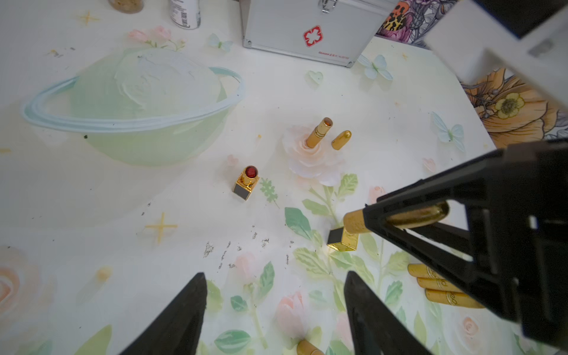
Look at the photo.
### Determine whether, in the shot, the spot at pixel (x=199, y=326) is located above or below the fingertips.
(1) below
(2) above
1

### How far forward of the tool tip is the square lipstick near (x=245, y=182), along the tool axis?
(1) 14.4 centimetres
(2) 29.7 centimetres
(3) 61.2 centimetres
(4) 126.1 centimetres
1

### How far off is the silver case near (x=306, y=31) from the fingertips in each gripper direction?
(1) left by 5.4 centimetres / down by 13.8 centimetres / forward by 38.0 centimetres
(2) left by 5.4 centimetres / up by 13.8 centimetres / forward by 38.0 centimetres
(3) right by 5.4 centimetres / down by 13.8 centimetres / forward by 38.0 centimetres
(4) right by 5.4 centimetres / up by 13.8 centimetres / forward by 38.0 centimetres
4

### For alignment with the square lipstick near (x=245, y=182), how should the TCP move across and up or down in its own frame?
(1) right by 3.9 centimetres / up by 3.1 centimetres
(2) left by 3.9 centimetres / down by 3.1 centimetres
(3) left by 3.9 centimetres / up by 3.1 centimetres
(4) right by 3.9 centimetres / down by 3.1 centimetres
2

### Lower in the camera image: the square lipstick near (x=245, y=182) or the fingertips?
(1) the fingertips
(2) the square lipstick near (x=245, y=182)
1

